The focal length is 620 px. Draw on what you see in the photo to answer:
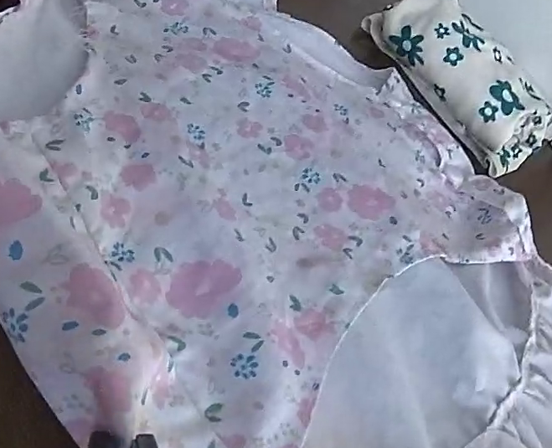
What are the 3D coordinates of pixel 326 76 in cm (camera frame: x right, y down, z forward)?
(3.5, -9.4, 39.2)

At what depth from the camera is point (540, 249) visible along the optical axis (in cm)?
44.7

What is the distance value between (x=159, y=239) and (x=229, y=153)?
2.91 inches

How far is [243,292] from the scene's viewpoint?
9.13 inches

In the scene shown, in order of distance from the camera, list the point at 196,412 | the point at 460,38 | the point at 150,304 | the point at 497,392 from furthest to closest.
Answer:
1. the point at 460,38
2. the point at 497,392
3. the point at 150,304
4. the point at 196,412

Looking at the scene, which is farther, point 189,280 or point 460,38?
point 460,38

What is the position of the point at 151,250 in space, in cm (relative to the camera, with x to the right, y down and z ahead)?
(-4.5, 1.0, 22.4)

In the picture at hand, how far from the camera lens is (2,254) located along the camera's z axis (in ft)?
0.485

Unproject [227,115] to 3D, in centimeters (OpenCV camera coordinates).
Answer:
(-2.3, -5.4, 30.6)

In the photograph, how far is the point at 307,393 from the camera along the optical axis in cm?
22.0

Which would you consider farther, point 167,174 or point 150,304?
point 167,174

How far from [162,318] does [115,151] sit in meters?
0.078

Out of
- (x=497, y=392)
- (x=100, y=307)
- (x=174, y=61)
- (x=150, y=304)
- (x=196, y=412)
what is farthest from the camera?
(x=174, y=61)

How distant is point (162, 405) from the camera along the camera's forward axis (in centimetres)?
18.2

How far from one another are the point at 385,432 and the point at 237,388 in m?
0.069

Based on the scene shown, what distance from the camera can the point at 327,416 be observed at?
220 mm

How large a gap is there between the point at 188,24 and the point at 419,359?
0.218 metres

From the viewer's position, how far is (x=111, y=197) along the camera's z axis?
22.8 cm

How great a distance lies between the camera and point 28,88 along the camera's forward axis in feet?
0.797

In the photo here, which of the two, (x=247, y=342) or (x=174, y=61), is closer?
(x=247, y=342)

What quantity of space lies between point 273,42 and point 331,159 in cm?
10.1

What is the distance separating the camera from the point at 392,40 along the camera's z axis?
47.3 cm

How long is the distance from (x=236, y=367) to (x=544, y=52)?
60.6 cm
